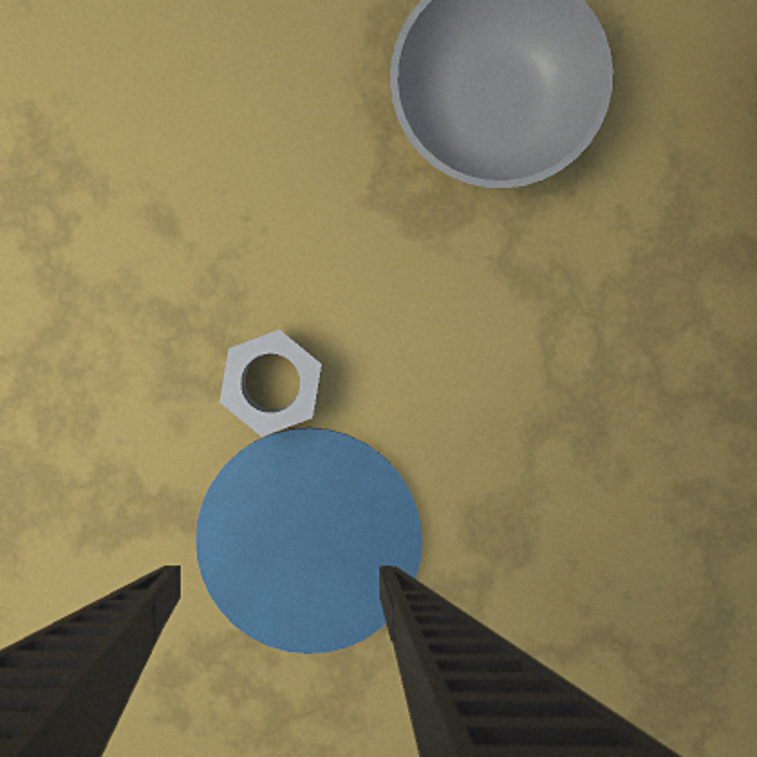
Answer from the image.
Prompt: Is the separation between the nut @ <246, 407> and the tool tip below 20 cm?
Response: Yes

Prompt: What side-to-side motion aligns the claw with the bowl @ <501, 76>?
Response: Right by 8.8 cm

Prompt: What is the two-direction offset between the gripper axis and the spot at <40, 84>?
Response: Left by 11.1 cm / up by 17.8 cm

